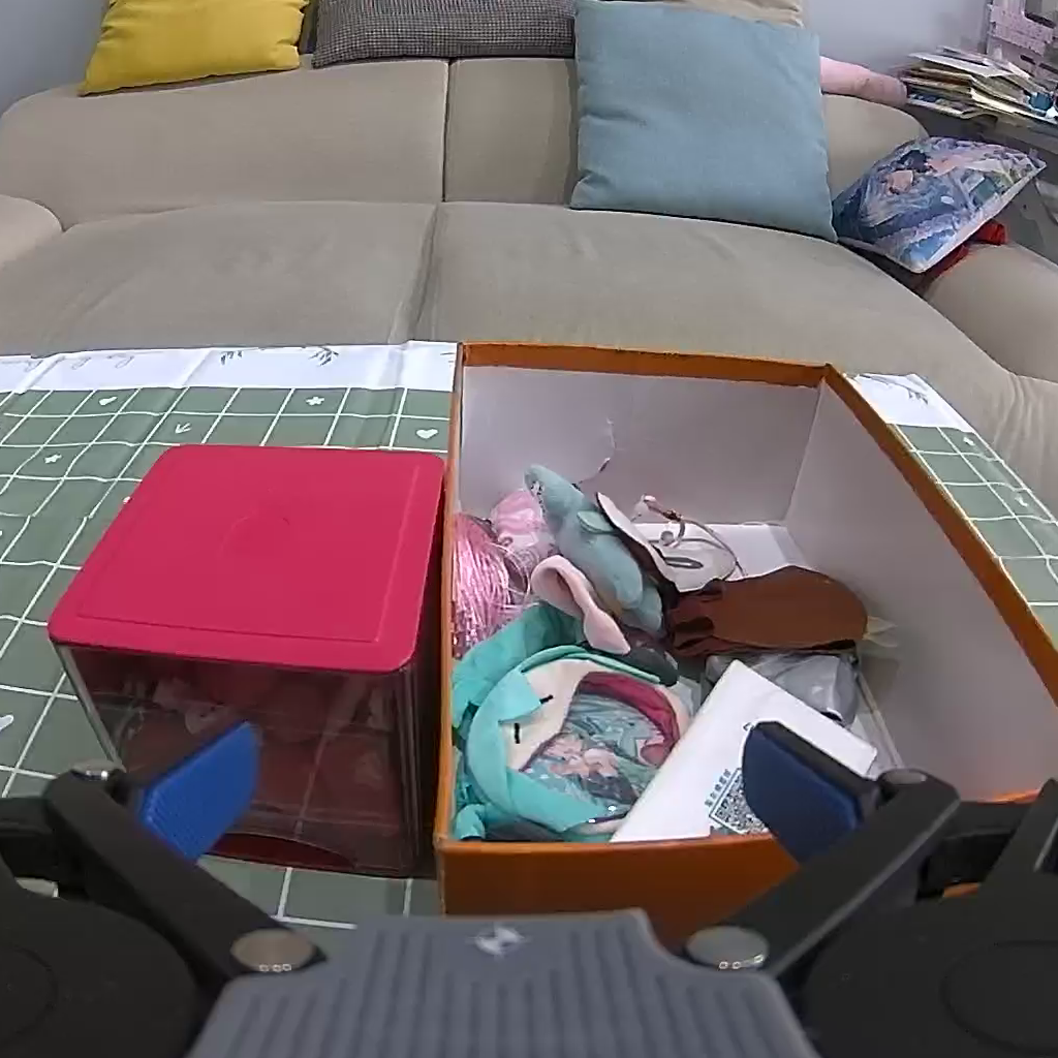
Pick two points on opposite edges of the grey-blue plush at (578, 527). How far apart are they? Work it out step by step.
Physical size ≈ 9.8 cm
Edge pixels: (533, 466), (660, 638)
Apparent size = sqrt((660 - 533)^2 + (638 - 466)^2) = 214 px
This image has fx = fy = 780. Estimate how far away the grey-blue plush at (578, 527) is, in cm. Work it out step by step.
Depth = focal length * physical size / apparent size = 780 * 9.8 / 214 = 35.7 cm
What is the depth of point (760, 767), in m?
0.117
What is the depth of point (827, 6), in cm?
116.3
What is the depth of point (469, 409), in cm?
40.3
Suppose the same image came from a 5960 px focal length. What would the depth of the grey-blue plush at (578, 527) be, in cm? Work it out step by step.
Depth = focal length * physical size / apparent size = 5960 * 9.8 / 214 = 272.9 cm
